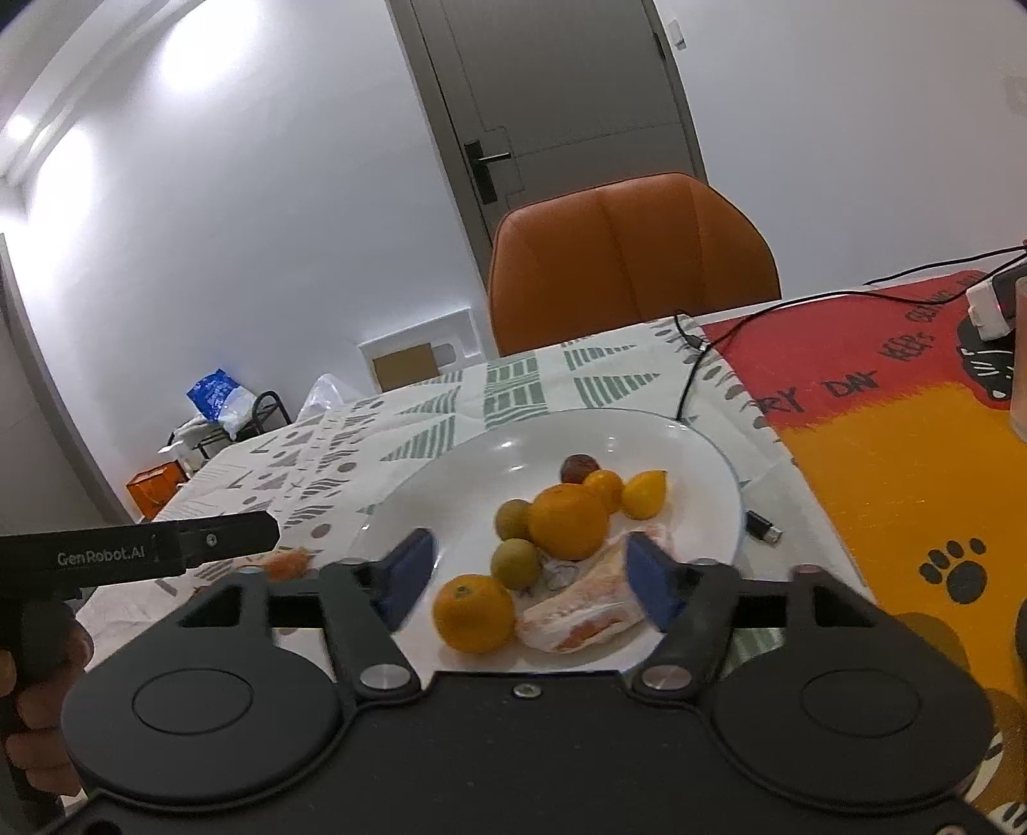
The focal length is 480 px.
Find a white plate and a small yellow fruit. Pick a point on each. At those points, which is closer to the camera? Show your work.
White plate: pixel (450, 497), depth: about 29.6 cm
Small yellow fruit: pixel (643, 497), depth: about 24.0 cm
Depths: 24.0 < 29.6
Answer: small yellow fruit
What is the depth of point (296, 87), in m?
1.28
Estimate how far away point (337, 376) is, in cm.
182.4
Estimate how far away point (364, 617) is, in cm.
7.2
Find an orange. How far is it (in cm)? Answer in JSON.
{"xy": [472, 610], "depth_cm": 19.5}
